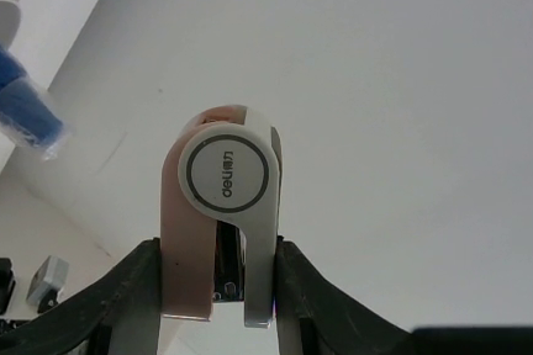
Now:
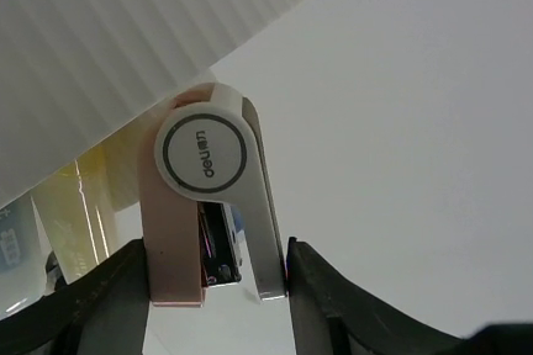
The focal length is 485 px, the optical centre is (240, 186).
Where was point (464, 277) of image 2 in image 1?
[483, 218]
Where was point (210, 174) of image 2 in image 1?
moved
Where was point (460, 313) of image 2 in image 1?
[490, 258]
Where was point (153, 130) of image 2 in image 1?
moved
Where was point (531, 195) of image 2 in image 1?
[528, 109]
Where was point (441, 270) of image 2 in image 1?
[456, 215]
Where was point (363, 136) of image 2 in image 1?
[336, 89]
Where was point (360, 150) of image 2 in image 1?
[338, 106]
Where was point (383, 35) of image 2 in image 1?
out of view
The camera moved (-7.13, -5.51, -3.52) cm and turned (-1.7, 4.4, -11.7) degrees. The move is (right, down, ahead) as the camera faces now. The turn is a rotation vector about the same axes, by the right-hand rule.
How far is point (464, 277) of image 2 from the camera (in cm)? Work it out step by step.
Same point in image 1: (483, 218)
Lens distortion: small
Without the rotation = (483, 218) rotated by (1.7, -4.4, 11.7) degrees = (428, 246)
Parallax in x = 428 − 464 = -36 px
Pixels from centre = 428 − 240 = 188 px
Depth = (focal length × move right − pixels from centre × move ahead) ÷ parallax = (485 × (-7.13) − 188 × (-3.52)) ÷ (-36) = (-3458.05 − (-661.76)) ÷ (-36) = -2796.29 ÷ (-36) = 77.7 cm
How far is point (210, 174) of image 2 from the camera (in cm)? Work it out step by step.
Same point in image 1: it moved, so can't triangulate
Depth by eye ≈ 12.3 cm
